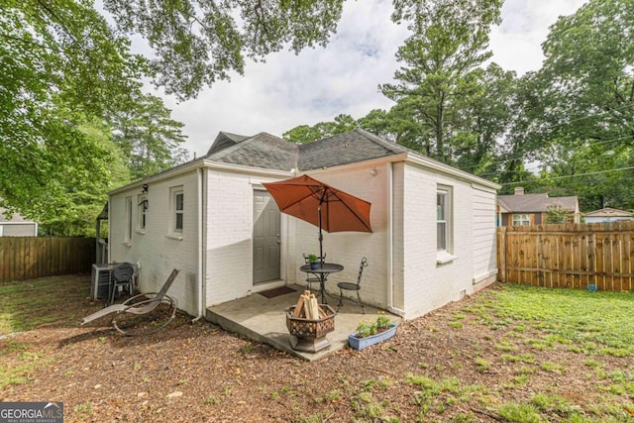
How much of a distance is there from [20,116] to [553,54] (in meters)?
30.1

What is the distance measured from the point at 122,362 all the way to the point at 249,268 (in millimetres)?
2636

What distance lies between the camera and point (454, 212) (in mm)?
6355

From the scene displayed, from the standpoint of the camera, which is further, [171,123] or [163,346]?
[171,123]

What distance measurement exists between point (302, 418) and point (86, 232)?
16501 millimetres

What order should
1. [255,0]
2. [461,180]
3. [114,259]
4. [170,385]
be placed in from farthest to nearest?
[114,259] > [461,180] > [255,0] > [170,385]

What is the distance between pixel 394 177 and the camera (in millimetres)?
4906

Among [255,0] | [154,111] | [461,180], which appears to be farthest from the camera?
[154,111]

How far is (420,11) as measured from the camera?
447 centimetres

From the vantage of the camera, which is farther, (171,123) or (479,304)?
(171,123)

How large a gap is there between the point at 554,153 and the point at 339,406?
34507mm

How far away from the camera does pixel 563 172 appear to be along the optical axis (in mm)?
28672

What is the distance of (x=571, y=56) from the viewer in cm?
1892

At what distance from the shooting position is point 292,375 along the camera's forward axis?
3137mm

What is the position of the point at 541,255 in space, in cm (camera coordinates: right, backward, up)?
(665, -775, -129)

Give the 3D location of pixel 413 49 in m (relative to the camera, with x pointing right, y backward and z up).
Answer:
(1.93, -5.23, 3.25)

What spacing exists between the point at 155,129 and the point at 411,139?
20338 mm

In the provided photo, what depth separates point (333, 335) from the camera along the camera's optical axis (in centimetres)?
400

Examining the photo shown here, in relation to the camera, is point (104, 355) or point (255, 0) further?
point (255, 0)

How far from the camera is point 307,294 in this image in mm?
3699

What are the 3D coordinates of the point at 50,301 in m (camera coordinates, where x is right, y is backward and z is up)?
(-7.35, -7.20, -2.48)

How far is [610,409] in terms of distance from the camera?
240cm

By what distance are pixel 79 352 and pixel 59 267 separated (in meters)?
10.3
